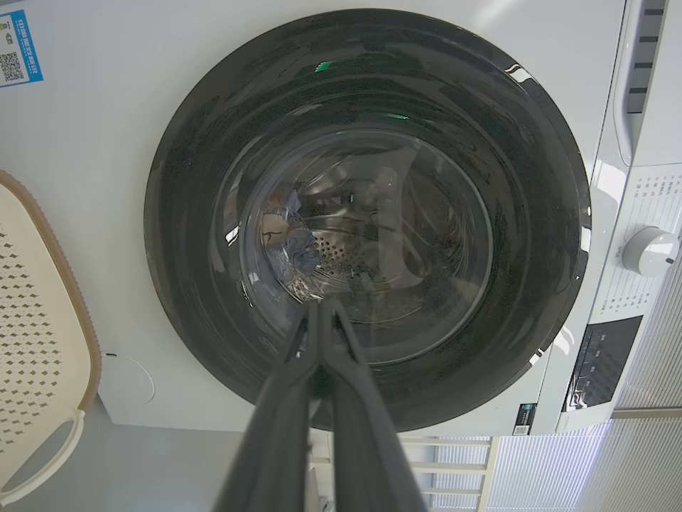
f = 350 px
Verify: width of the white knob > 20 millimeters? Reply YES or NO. YES.
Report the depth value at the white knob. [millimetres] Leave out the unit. 338
